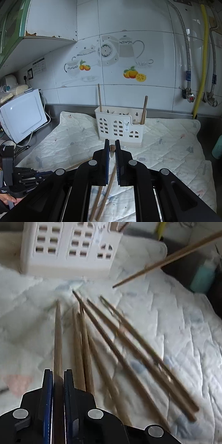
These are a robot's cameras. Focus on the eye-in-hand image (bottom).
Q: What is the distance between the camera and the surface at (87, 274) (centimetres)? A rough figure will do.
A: Around 38 centimetres.
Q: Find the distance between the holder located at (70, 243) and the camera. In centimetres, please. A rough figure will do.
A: Around 32 centimetres.
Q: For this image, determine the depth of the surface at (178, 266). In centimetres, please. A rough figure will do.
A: Around 72 centimetres.
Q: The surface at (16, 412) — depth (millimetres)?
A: Around 72 millimetres.
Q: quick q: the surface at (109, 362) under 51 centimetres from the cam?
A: Yes.
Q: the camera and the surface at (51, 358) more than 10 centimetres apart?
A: Yes.
